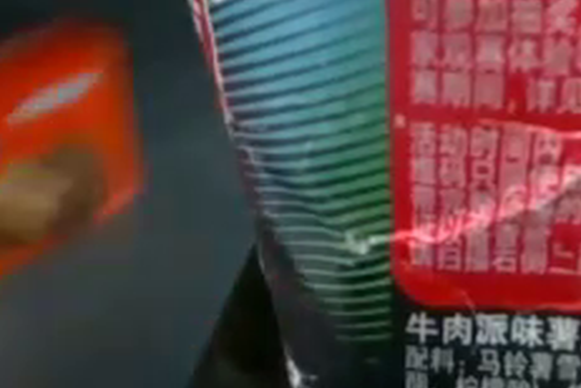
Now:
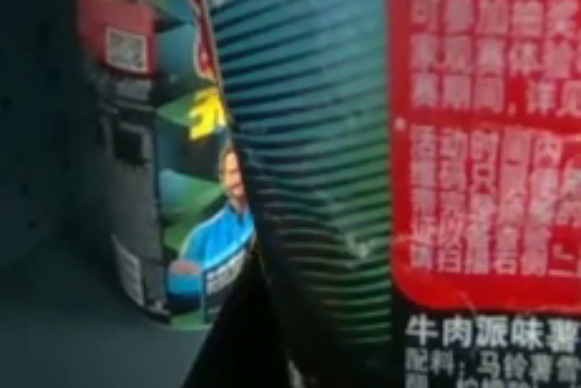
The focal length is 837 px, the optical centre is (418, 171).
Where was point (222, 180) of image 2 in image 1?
out of view
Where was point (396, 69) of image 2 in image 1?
on the gripper
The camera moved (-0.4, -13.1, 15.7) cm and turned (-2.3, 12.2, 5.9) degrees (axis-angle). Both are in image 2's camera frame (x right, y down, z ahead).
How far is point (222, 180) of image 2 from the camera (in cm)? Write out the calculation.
Same point in image 1: out of view, so can't triangulate
Estimated depth ~ 33.3 cm
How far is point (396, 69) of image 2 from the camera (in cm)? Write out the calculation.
Same point in image 1: it moves with the camera, so can't triangulate
Estimated depth ~ 5.1 cm
